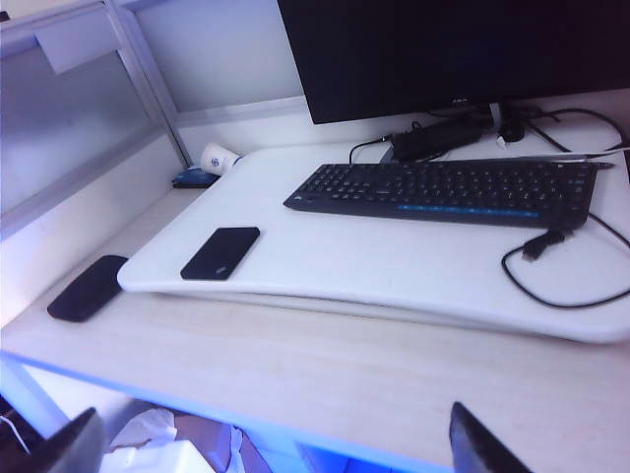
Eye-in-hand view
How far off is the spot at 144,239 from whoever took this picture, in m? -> 0.944 m.
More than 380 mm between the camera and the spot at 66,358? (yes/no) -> Yes.
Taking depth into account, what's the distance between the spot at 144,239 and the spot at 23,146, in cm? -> 27.6 cm.
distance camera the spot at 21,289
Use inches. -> 32.6 in.
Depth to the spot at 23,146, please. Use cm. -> 84.2 cm.
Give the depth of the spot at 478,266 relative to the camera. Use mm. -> 518 mm.
